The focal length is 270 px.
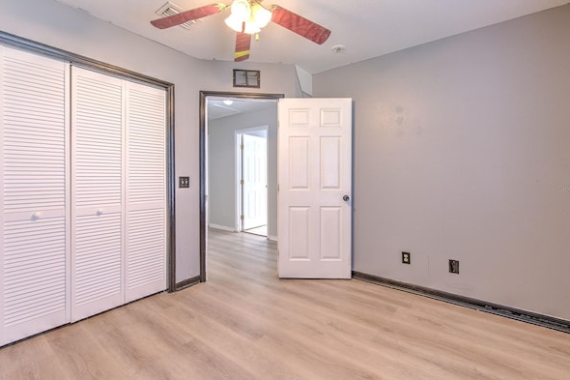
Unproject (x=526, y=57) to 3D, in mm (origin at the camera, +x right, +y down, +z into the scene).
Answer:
(1862, -1024, 2057)

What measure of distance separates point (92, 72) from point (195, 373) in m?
2.25

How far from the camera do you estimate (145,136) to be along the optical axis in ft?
7.79

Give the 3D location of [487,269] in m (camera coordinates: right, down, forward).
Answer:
(1.70, 0.67, 2.25)

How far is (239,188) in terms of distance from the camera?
17.6 ft

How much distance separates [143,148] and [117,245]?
2.81ft

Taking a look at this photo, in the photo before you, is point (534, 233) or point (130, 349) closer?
point (130, 349)

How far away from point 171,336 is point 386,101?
279cm

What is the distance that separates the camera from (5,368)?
59.9 inches

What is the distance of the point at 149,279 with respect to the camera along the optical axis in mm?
2439

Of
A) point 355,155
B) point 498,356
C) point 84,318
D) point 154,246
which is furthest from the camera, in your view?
point 355,155

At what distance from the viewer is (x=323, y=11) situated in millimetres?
1979

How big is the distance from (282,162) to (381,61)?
145 cm

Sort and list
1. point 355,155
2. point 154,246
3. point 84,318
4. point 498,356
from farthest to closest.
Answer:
point 355,155 > point 154,246 > point 84,318 > point 498,356

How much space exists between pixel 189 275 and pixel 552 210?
313 centimetres

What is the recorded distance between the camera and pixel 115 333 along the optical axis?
1.89 metres

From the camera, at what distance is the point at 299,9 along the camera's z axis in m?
1.95

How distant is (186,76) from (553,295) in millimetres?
3599

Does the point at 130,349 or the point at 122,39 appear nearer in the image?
the point at 130,349

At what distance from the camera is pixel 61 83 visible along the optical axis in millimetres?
1883

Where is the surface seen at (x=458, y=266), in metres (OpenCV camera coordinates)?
(1.54, 0.68, 2.37)

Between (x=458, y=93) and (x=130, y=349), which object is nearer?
(x=130, y=349)

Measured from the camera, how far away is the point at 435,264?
8.14ft
